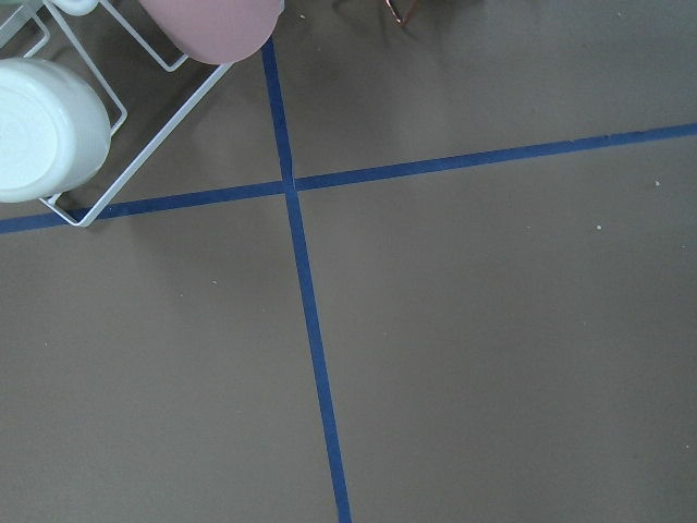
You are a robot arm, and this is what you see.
What's the z-distance of the point at 477,94 from the camera?
=> approx. 405 mm
Could you estimate how far the point at 400,461 is from the camera?
=> approx. 397 mm
How long would a straight line from the point at 514,28 to the point at 652,314 be?
=> approx. 263 mm
Camera distance of the point at 536,355?
=> approx. 412 mm
Camera-to-point at 514,28 range?
=> approx. 409 mm
How far does the camera sit from the point at 652,314?
=> approx. 425 mm
The point at 631,363 — depth?
=> approx. 423 mm
Let me check the distance from the point at 536,355 to the point at 477,94.
=> approx. 216 mm
